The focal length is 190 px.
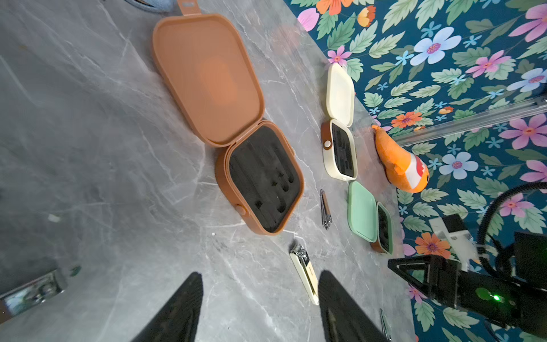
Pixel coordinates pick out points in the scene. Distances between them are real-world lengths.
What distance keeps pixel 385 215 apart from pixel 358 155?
164mm

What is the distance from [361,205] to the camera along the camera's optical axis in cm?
43.3

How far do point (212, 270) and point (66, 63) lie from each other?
18.1 centimetres

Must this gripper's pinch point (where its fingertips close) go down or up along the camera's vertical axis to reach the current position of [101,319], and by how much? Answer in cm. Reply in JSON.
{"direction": "down", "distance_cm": 3.6}

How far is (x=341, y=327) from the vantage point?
6.9 cm

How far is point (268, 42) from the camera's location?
298 millimetres

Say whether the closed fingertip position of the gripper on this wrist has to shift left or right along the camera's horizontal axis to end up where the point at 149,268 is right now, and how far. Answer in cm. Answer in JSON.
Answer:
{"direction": "left", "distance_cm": 8.5}

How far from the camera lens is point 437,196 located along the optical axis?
643 mm

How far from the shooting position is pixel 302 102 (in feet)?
1.110

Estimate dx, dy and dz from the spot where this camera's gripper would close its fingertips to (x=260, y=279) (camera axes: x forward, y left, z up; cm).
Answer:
(11.3, 0.5, -5.9)

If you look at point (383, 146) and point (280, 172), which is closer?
point (280, 172)

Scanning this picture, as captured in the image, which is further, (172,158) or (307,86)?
(307,86)

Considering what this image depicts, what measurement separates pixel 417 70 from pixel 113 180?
0.657m

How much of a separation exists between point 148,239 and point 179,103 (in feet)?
0.336

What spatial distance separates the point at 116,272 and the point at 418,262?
1.394ft

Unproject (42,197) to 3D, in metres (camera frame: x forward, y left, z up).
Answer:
(0.112, 0.130, -0.014)

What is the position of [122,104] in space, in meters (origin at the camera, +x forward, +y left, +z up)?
(0.148, 0.110, 0.050)

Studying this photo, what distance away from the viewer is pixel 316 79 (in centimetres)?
39.0

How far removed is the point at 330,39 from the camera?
43.3cm

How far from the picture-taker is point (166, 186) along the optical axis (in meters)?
0.159

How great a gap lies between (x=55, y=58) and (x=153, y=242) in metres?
0.134

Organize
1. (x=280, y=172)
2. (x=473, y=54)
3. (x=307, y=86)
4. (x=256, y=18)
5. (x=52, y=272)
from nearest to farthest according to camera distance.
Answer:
(x=52, y=272) < (x=280, y=172) < (x=256, y=18) < (x=307, y=86) < (x=473, y=54)

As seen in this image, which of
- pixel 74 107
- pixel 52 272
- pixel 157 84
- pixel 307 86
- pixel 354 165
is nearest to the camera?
pixel 52 272

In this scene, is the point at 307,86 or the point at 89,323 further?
the point at 307,86

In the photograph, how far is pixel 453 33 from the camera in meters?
0.404

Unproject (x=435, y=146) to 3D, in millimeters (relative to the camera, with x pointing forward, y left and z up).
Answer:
(681, -612, 86)

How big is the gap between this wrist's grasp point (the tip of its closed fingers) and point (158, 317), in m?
0.047
